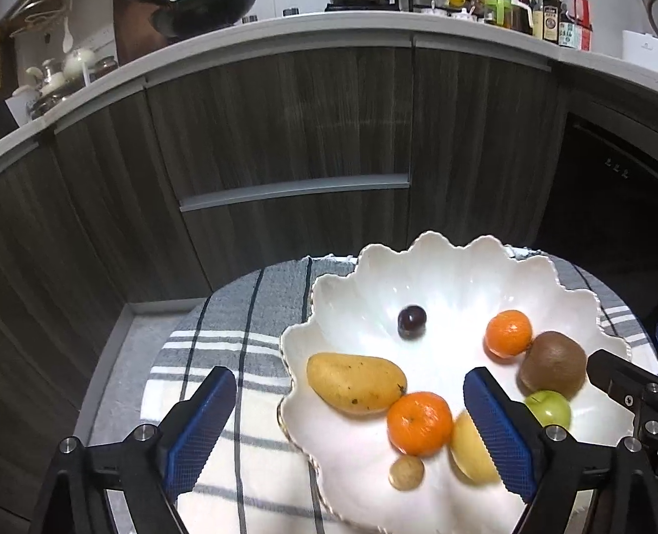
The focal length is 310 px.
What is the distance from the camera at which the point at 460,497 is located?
0.157 meters

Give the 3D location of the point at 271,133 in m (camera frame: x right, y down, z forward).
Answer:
(-0.130, -0.295, 0.628)

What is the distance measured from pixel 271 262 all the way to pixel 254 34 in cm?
59.0

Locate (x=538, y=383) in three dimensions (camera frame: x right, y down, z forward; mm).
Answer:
(163, 90, 186)

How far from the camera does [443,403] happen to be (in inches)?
7.24

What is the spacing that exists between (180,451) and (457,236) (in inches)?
33.53

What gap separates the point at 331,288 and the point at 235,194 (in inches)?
21.74

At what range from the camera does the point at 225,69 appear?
522 mm

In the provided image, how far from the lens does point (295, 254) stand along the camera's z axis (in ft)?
2.741

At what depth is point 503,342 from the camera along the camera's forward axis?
0.740ft

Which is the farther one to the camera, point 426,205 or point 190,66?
point 426,205

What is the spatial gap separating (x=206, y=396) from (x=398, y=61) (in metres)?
0.664

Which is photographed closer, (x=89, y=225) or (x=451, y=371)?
(x=451, y=371)

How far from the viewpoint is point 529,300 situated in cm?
25.7

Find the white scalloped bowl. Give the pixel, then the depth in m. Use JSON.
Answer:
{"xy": [453, 266], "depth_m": 0.289}

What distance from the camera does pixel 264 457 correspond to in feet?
0.672

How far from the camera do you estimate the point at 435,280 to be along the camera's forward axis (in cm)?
29.0

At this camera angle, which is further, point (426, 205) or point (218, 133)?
point (426, 205)
